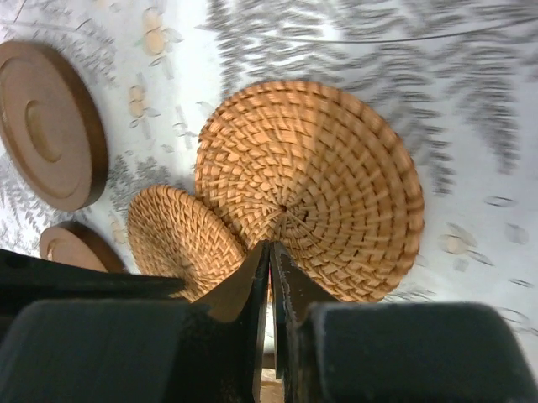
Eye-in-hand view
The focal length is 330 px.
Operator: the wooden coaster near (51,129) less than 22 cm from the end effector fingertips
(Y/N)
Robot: Y
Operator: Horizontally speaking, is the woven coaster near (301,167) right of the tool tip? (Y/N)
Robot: Y
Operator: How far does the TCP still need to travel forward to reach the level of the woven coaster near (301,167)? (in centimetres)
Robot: 1.5 cm
